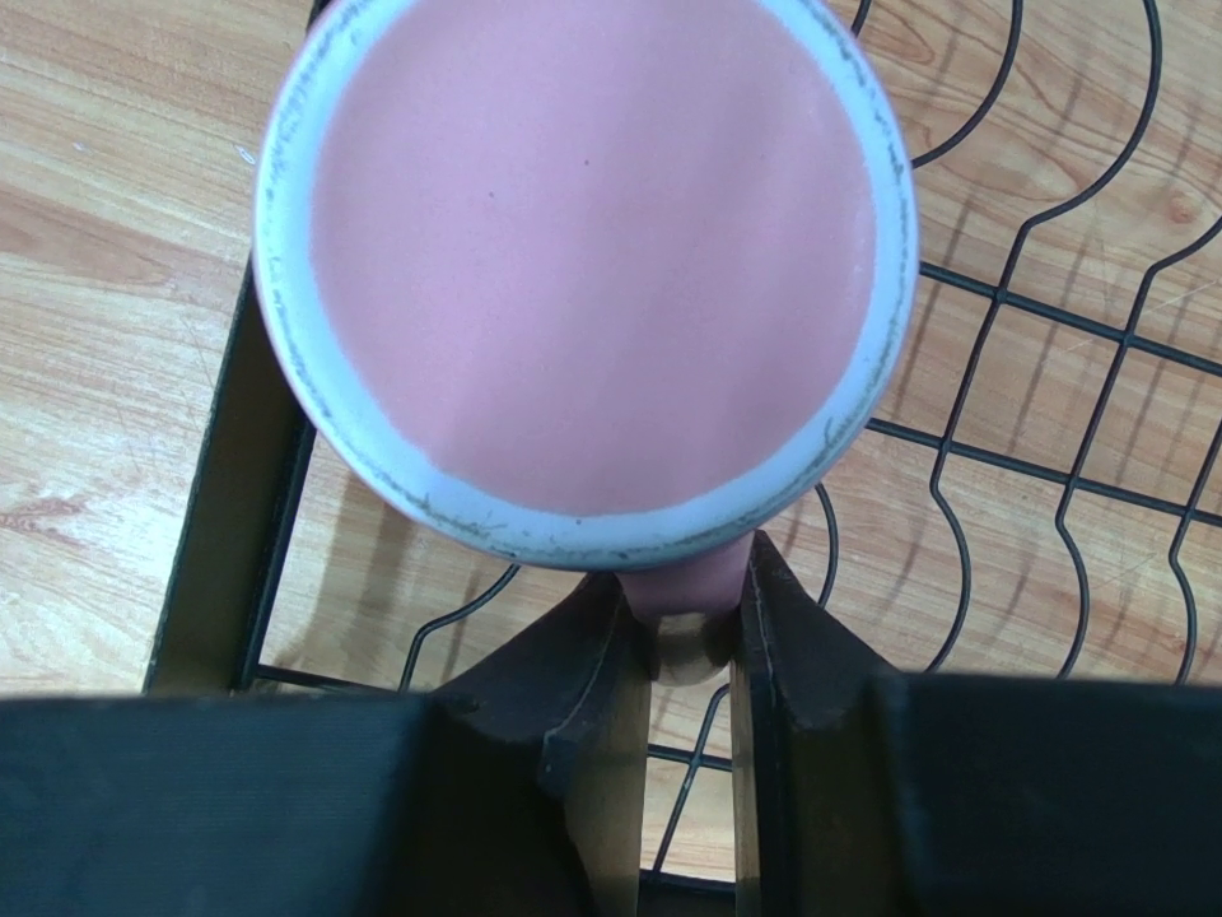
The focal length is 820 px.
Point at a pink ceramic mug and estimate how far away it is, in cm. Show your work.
Position in the image: (587, 212)
Edge pixels: (265, 310), (908, 310)
Span in pixels = 908 - 265 = 643 px
True span: about 6.0 cm
Distance = focal length * true span / span in pixels = 820 * 6.0 / 643 = 7.7 cm
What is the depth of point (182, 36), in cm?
17.4
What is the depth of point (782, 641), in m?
0.092
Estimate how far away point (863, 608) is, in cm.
22.6
